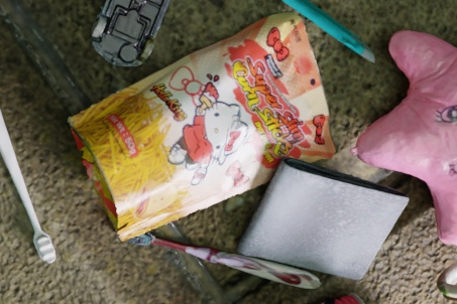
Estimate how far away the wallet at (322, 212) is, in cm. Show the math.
Edge pixels: (259, 202), (385, 240)
Actual size ≈ 11.1 cm
Apparent size = √((385 − 259)² + (240 − 202)²) = 132 px
Focal length ≈ 930 px
Depth = focal length × actual size / apparent size = 930 × 11.1 / 132 = 78.2 cm
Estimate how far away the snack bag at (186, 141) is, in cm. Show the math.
Edge pixels: (86, 173), (320, 75)
Actual size ≈ 20.3 cm
Apparent size = √((320 − 86)² + (173 − 75)²) = 254 px
Depth = focal length × actual size / apparent size = 930 × 20.3 / 254 = 74.3 cm
